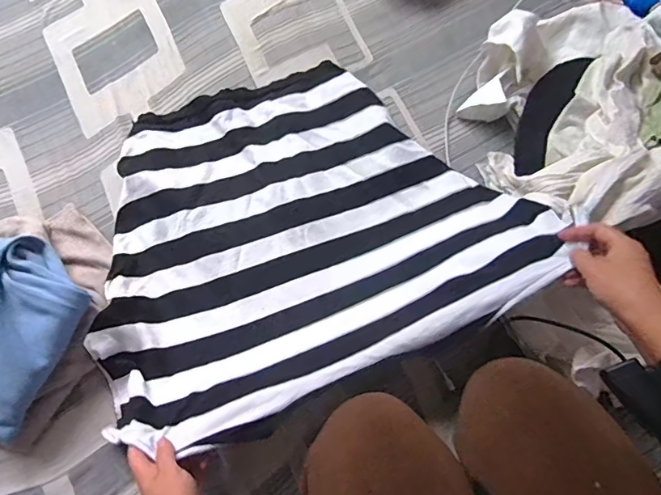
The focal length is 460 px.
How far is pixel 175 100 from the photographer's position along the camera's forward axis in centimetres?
79.6

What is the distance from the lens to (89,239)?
69.3 centimetres

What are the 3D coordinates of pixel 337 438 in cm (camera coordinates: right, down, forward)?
(0.7, 22.6, 54.3)

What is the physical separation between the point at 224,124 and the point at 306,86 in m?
0.16

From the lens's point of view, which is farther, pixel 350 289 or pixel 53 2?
pixel 53 2

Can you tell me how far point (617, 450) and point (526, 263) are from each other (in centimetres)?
22.4

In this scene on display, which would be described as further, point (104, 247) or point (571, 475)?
point (104, 247)

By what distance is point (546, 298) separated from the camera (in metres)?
0.73

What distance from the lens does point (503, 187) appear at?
784 millimetres

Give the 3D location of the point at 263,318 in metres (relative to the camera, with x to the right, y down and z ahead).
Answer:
(-0.100, 0.104, 0.671)

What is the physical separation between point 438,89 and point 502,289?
0.42 meters

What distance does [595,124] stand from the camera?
756mm

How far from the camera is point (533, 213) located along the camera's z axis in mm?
676

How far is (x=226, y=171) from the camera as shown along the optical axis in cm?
73.9

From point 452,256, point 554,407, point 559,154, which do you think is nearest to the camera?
point 554,407

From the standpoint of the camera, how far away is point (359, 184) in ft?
2.50

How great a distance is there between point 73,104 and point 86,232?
25.0 cm

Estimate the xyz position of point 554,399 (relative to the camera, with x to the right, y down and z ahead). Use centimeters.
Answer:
(25.5, 17.5, 55.1)

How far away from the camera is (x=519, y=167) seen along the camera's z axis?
778 millimetres

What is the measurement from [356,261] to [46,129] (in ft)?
1.88

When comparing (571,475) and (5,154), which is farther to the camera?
(5,154)

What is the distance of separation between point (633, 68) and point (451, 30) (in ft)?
1.01

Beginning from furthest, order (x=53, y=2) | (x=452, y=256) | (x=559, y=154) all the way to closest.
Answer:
(x=53, y=2) → (x=559, y=154) → (x=452, y=256)
